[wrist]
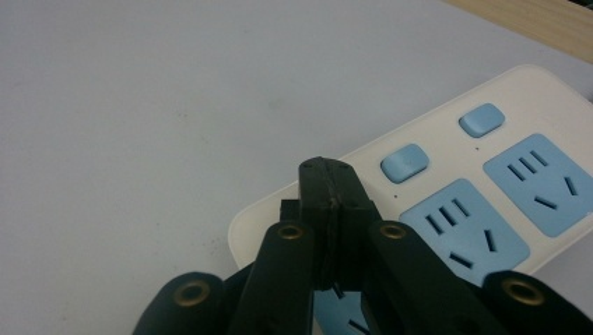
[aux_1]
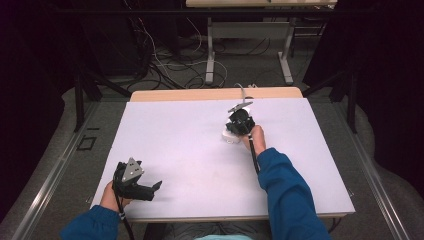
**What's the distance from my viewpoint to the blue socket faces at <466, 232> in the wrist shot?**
10.6 cm.

